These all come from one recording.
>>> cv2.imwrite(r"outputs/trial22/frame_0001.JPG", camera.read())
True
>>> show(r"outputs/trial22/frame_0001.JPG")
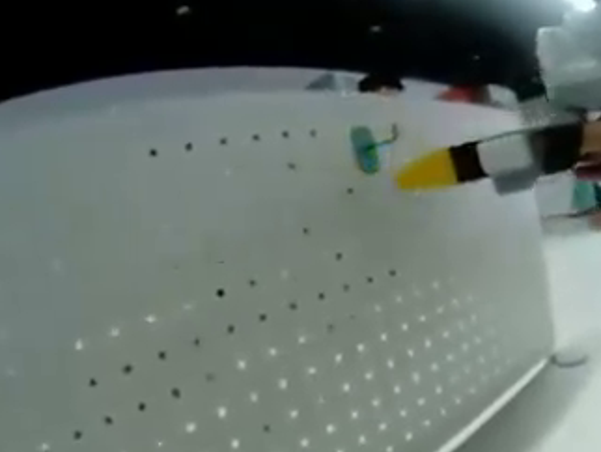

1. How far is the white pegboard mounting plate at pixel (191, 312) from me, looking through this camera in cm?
25.5cm
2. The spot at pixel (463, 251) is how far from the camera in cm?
39.8cm
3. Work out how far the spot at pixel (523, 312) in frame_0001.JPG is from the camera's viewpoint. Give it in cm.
44.7cm
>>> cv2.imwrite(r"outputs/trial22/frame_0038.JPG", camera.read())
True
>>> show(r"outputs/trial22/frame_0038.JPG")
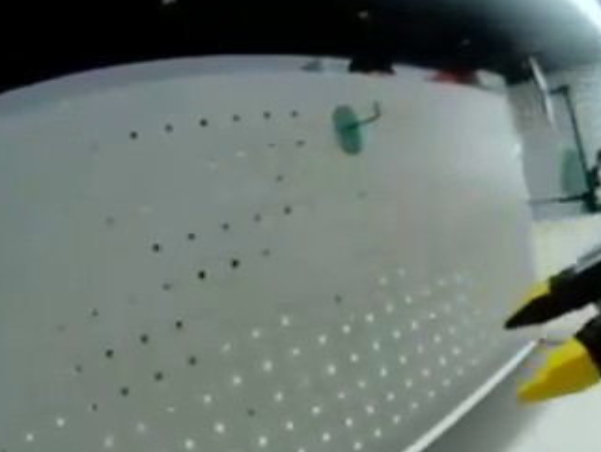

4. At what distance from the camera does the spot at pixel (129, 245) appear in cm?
24.2cm
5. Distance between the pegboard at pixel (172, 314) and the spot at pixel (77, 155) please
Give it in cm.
12.4cm
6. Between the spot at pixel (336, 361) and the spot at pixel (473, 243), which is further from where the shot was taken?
the spot at pixel (473, 243)
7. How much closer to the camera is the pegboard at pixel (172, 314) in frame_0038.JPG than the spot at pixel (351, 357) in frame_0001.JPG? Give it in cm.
6.0cm
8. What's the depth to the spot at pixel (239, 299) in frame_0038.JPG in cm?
27.6cm
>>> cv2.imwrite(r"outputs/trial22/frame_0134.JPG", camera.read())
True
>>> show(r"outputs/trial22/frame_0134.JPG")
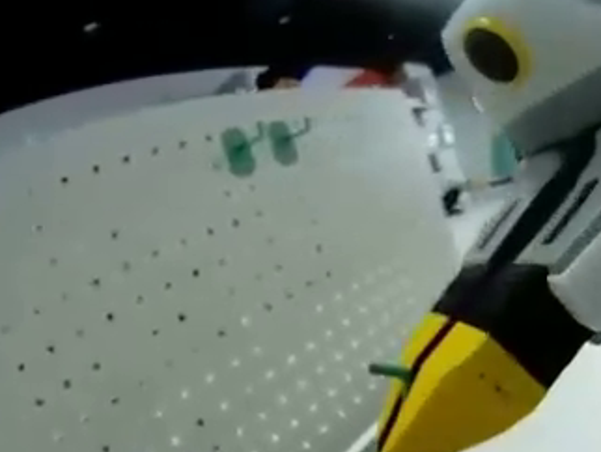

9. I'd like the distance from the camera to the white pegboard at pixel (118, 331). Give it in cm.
25.9cm
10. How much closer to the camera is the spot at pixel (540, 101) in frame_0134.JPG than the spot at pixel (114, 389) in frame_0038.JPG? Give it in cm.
10.8cm
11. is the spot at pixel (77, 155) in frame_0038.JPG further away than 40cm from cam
no
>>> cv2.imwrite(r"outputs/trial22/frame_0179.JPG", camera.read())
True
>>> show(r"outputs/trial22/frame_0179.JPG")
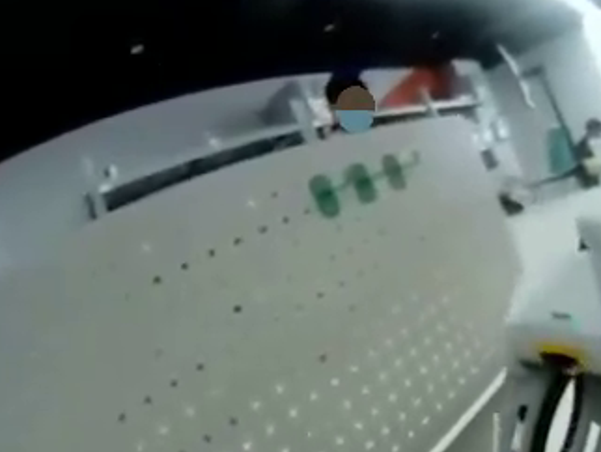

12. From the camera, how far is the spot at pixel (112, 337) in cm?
27.3cm
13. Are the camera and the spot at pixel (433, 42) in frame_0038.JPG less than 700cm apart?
yes
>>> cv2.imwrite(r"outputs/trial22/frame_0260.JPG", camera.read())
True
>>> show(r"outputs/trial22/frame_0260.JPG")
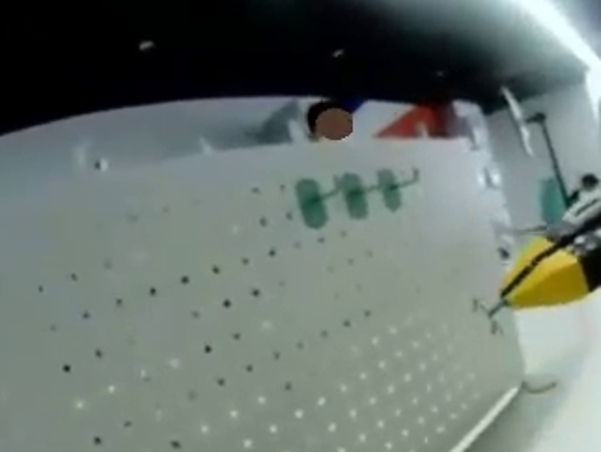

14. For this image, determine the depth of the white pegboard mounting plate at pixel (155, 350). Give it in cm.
25.4cm
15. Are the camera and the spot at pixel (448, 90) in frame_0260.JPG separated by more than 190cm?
yes
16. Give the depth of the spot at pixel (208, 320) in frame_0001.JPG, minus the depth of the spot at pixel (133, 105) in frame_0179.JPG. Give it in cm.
-249.8cm
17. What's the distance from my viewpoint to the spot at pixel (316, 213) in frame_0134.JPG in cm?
39.7cm
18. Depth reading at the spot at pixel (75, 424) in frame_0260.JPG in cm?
20.9cm
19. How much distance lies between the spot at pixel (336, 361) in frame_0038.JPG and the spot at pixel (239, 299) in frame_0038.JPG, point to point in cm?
9.8cm
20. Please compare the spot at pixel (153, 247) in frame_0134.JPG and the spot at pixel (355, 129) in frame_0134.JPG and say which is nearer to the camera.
the spot at pixel (153, 247) in frame_0134.JPG
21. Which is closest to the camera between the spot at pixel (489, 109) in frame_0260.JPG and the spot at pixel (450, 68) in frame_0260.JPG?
the spot at pixel (450, 68) in frame_0260.JPG
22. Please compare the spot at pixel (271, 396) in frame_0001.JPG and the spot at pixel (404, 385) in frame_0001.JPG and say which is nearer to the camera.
the spot at pixel (271, 396) in frame_0001.JPG
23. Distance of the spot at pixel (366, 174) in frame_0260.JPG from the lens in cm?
39.8cm
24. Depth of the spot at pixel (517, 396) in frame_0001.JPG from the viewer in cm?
40.7cm
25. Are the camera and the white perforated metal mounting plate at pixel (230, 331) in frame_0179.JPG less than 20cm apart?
no
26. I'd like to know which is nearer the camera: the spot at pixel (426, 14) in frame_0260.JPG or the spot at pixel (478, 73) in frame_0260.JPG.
the spot at pixel (426, 14) in frame_0260.JPG
